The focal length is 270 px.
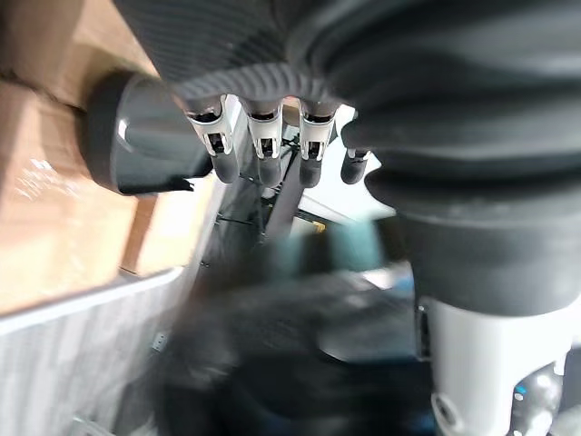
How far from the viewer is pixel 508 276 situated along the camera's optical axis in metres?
0.053

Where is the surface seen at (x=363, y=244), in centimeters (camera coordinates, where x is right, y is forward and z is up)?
(2.8, 11.7, -0.8)

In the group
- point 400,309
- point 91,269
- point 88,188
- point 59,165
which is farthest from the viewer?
point 91,269

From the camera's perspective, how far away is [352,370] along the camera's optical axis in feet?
0.360

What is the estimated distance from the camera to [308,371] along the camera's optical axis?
109 mm

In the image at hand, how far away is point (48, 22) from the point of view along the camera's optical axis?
26.1cm

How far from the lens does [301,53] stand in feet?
0.201

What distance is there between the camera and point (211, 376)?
0.111 meters

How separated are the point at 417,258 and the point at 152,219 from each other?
51.1 centimetres

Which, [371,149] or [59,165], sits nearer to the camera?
[371,149]

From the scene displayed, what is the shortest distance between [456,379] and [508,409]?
0.035ft

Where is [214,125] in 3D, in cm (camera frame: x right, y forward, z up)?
(-3.8, 12.6, 4.6)

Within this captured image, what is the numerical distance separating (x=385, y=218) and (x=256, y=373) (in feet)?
0.277

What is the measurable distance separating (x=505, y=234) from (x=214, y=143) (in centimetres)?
12.8

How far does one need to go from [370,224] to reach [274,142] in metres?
0.076

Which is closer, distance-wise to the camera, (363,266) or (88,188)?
(363,266)

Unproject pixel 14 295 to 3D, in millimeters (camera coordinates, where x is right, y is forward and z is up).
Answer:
(-321, 308, -79)

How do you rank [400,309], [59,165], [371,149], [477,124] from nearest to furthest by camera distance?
[477,124] → [371,149] → [400,309] → [59,165]

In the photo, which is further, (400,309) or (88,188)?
(88,188)

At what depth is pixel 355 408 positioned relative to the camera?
0.338 ft

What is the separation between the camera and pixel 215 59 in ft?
0.235

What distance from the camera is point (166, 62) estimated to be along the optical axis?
75 mm

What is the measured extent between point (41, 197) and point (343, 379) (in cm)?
36.8
